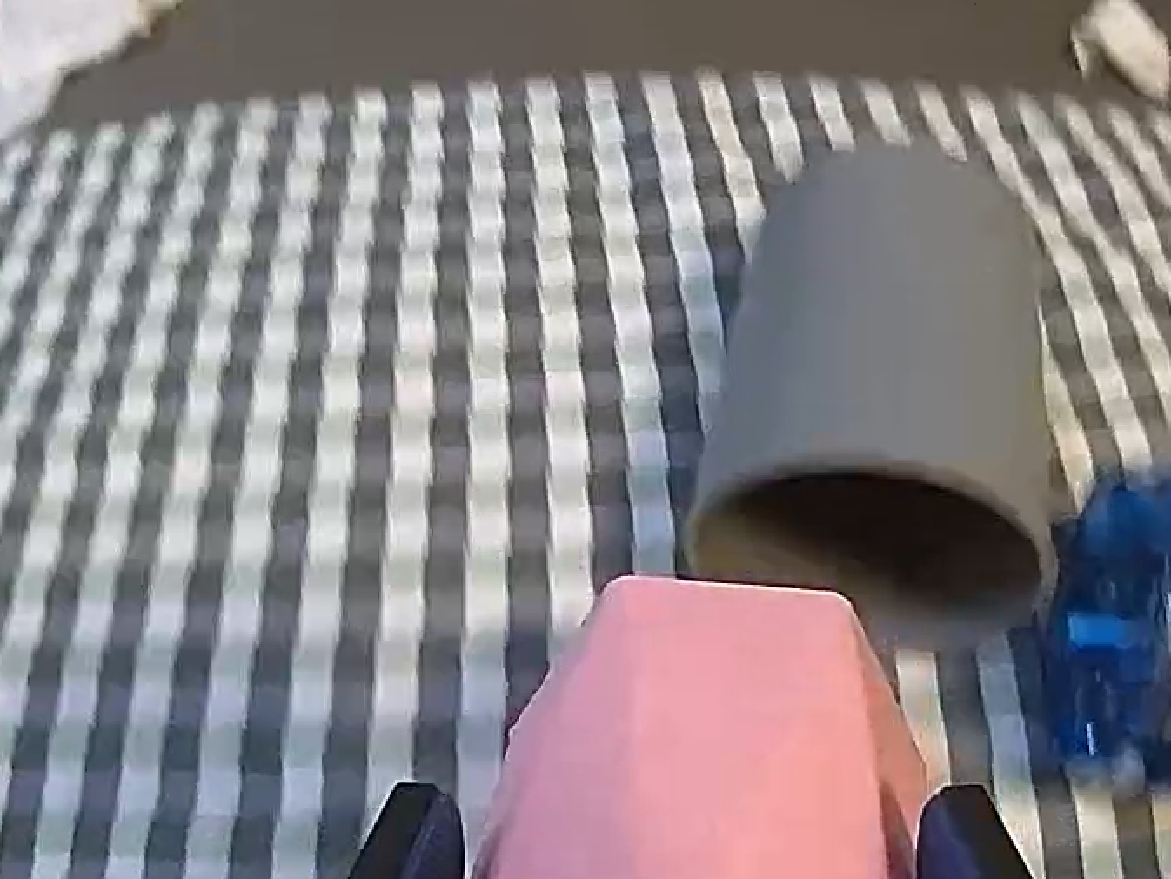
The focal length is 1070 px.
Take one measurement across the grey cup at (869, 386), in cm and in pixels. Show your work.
Actual size ≈ 6.5 cm
Endpoints: (727, 357), (1049, 424)
Size in the image = √((1049 - 727)² + (424 - 357)²) = 329 px
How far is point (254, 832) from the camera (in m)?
0.20
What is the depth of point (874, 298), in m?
0.20
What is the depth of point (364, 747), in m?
0.21
